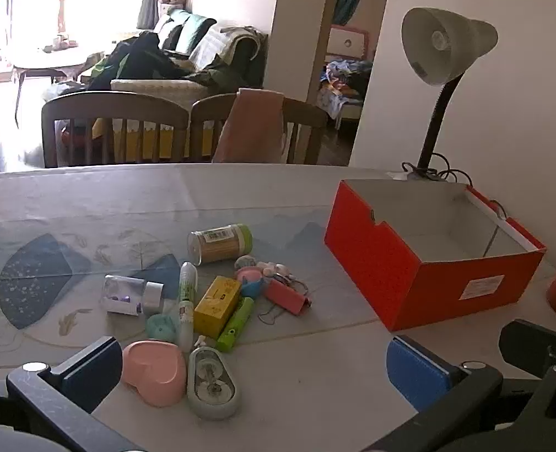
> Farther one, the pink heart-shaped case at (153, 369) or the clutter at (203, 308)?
The clutter.
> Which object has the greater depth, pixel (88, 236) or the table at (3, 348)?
Pixel (88, 236).
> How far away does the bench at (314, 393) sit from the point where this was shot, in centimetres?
38.8 centimeters.
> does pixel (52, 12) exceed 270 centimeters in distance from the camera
Yep.
